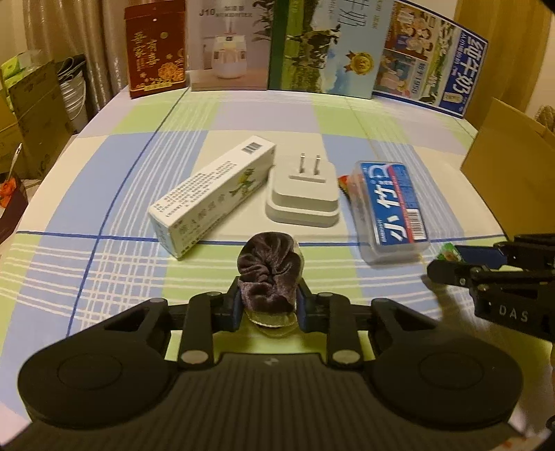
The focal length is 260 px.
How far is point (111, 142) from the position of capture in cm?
28.2

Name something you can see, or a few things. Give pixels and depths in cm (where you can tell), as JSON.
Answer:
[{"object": "plug adapter", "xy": [303, 197], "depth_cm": 19.9}, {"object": "long white carton", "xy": [215, 194], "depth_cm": 18.4}, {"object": "hair tie", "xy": [269, 273]}]

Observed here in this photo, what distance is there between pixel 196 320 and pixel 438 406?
0.076 metres

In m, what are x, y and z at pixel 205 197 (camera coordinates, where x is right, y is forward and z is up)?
(-0.046, 0.176, 0.016)

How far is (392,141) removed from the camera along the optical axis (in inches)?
13.02

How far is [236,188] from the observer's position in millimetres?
206

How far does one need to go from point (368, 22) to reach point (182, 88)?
344mm

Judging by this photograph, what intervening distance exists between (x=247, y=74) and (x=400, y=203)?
33.0 centimetres

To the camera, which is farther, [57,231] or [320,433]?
[57,231]

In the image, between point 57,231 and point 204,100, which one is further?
point 204,100

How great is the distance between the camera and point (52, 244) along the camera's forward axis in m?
0.176

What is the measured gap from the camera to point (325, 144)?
0.997 feet

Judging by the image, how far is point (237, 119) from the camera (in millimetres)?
330

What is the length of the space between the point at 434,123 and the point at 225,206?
445mm

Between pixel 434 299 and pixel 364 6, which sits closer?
pixel 434 299

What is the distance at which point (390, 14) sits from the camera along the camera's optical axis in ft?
0.979

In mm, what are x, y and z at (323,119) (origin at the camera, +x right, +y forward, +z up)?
(76, 350, 145)

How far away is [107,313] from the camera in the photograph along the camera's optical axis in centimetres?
14.7
